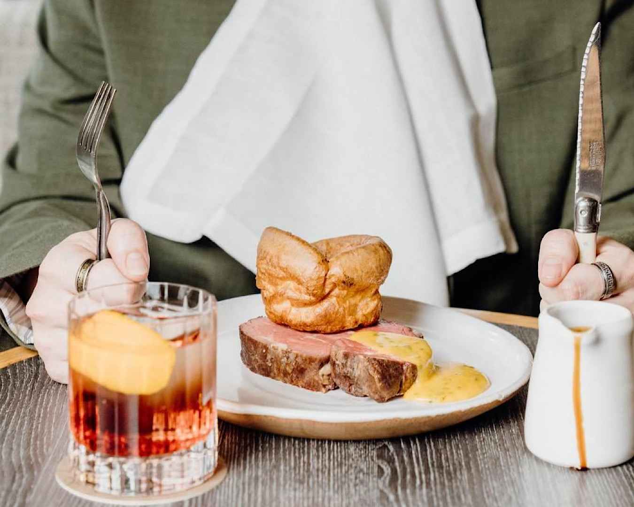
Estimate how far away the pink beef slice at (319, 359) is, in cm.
84.6
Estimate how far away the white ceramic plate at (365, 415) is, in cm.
82.4
